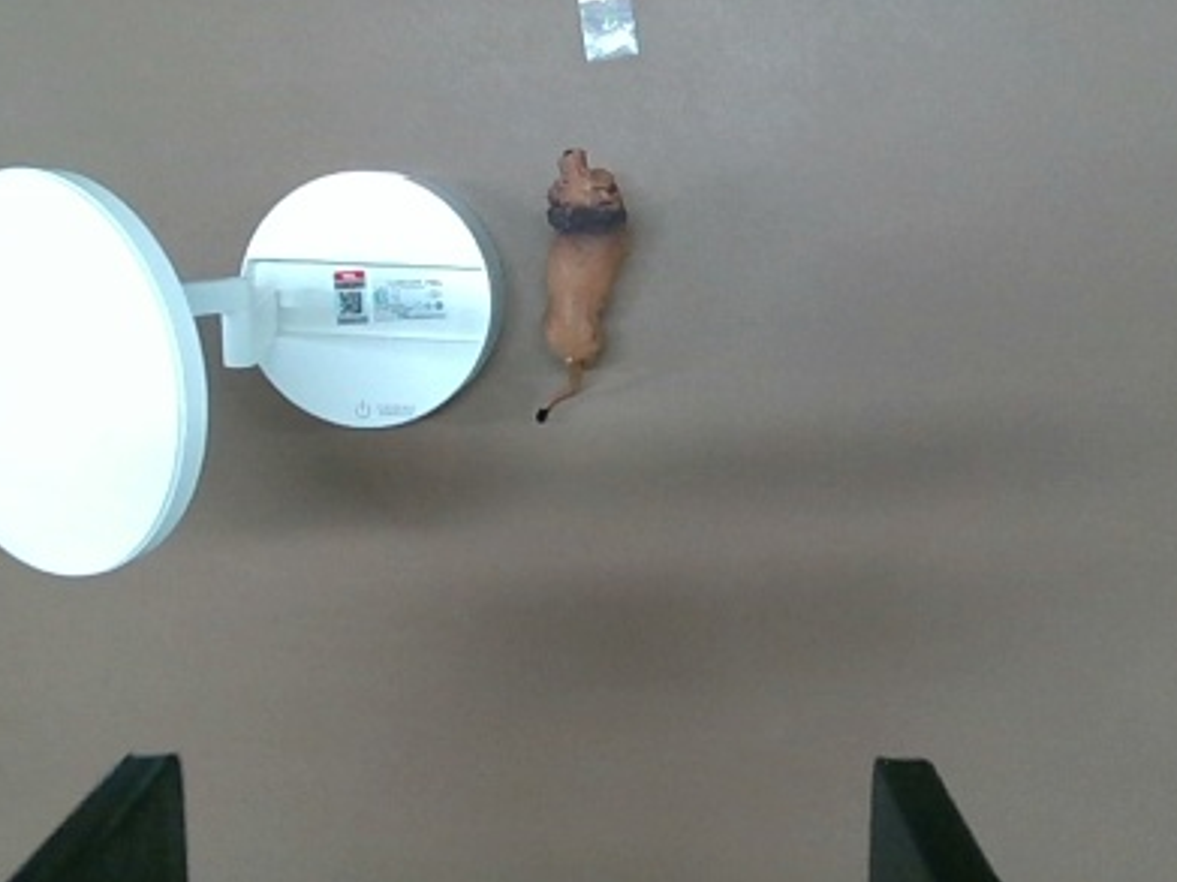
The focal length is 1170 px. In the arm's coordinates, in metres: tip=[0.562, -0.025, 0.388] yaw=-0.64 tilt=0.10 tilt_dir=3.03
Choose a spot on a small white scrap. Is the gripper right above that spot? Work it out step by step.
Small white scrap: pixel (609, 28)
Spot straight below the gripper: (658, 357)
Offset right in the picture ≈ -0.020 m
Offset up in the picture ≈ 0.154 m
Picture right, in the arm's axes = (cos(yaw), sin(yaw)) = (cos(-0.64), sin(-0.64)) = (0.802, -0.597)
Picture up, in the arm's axes = (-sin(yaw), cos(yaw)) = (0.597, 0.802)
Move = offset right × picture right + offset up × picture up = -0.020 × (0.802, -0.597) + 0.154 × (0.597, 0.802) = (0.076, 0.135) m
New position = tip + move = (0.562, -0.025) + (0.076, 0.135) = (0.638, 0.110) m
Length of the move = √(0.076² + 0.135²) = 0.155 m
Lined up (within 0.02 m)? 0.155 ≥ 0.02, so no
